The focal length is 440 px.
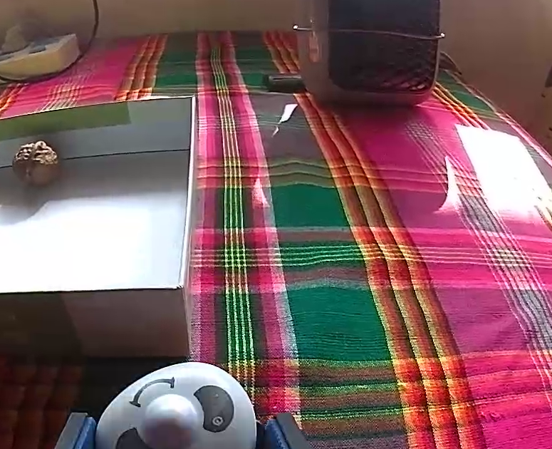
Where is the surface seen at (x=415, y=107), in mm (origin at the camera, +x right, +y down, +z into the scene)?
(123, -104, 360)

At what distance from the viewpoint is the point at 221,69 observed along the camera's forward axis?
39.5 centimetres

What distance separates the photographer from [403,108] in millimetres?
351

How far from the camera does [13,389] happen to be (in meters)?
0.127

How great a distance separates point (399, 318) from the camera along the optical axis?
172 mm

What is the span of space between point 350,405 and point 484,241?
0.430ft

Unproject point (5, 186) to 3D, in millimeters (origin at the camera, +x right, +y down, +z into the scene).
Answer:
(-157, -29, 225)

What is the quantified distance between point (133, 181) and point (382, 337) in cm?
15.1

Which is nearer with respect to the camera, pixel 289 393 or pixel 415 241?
pixel 289 393

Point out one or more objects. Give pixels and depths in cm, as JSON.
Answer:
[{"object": "grey panda-face ball", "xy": [176, 440], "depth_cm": 9.7}]

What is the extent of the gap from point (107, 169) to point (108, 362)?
0.131 metres

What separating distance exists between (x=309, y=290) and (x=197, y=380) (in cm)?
7.6

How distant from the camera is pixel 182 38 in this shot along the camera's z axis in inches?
19.33

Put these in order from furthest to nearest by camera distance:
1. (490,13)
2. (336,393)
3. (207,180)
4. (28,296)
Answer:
(490,13) → (207,180) → (336,393) → (28,296)

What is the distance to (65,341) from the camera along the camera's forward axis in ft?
0.448

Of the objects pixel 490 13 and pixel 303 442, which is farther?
pixel 490 13

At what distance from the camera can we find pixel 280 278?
0.183 meters

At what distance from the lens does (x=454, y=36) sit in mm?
539
